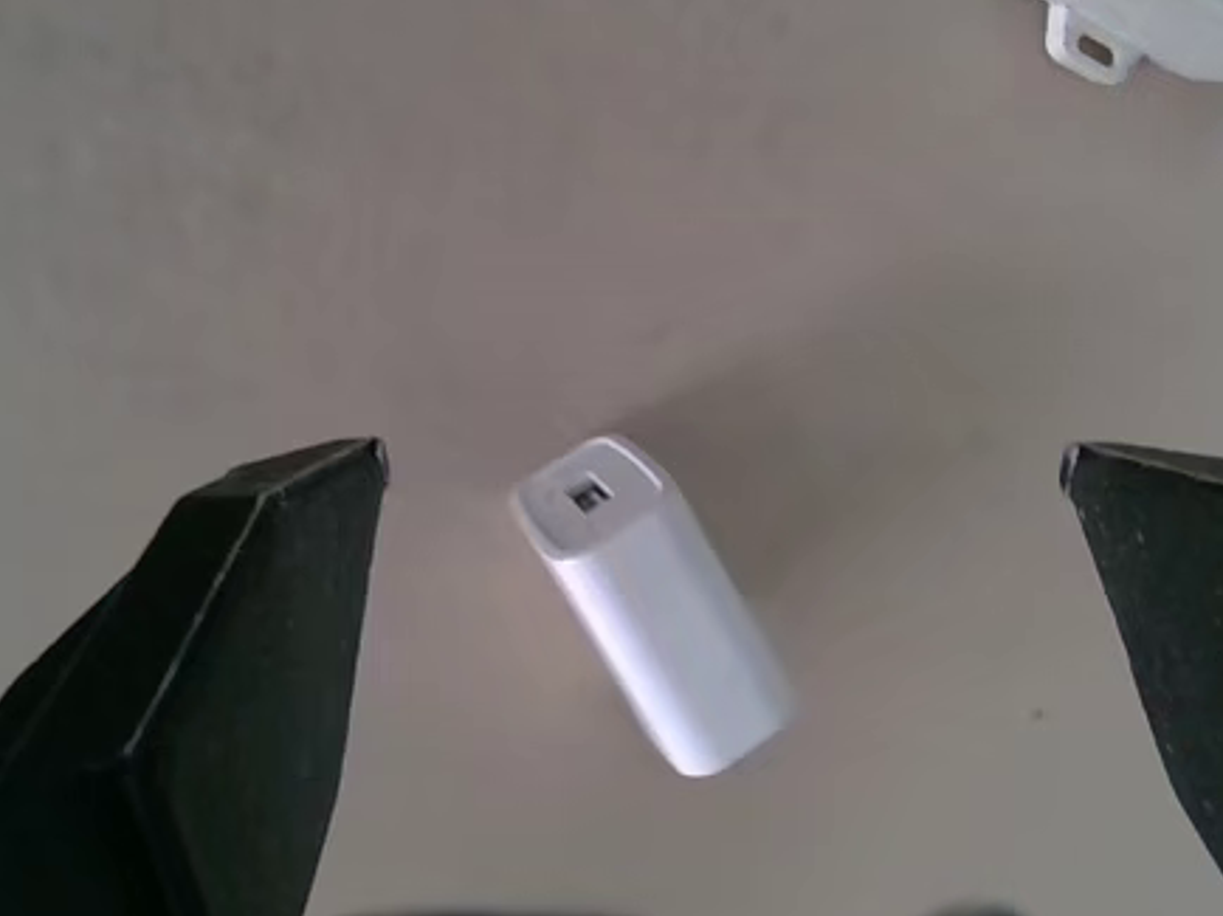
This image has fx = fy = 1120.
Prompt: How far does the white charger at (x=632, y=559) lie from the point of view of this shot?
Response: 17.1cm.

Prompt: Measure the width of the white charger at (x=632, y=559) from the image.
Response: 2.4cm.

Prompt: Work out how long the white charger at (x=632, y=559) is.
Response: 5.7cm.

